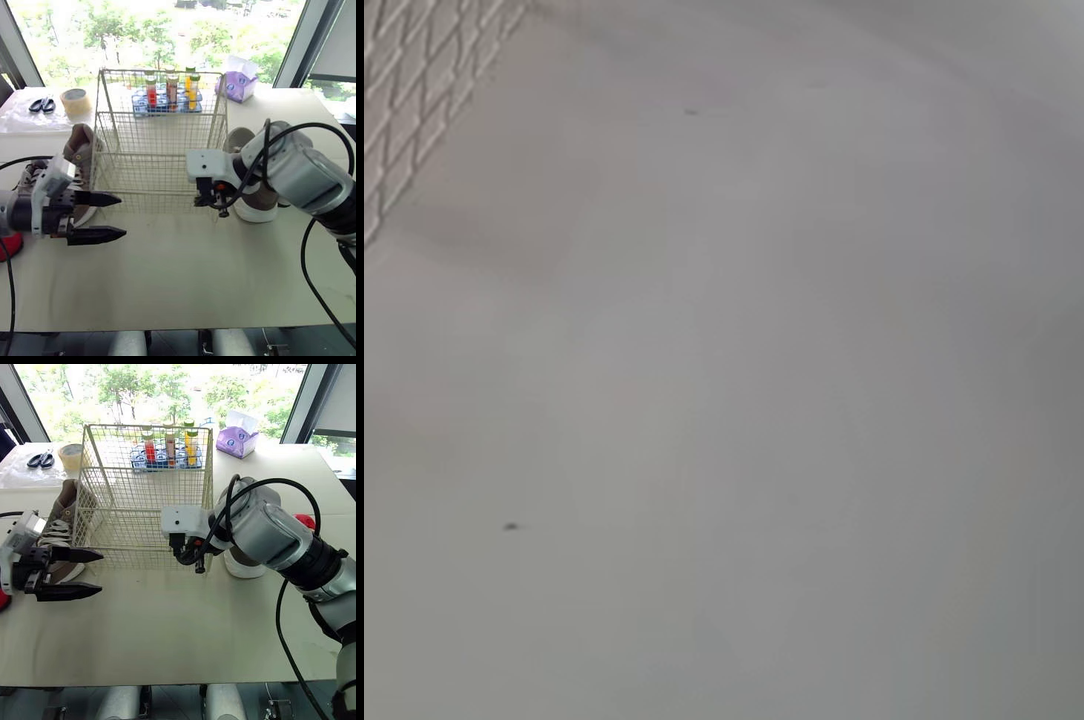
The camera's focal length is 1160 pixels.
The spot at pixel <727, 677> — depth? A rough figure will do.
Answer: ~212 mm
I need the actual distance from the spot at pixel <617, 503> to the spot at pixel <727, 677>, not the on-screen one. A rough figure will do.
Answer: ~37 mm
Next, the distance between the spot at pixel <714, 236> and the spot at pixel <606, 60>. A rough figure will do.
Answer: ~59 mm
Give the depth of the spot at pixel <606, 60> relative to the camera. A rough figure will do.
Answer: ~291 mm
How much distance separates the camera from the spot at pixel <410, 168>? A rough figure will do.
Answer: ~245 mm
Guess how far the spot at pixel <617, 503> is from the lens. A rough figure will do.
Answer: ~223 mm
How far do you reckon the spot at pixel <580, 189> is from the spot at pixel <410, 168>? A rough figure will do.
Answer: ~40 mm
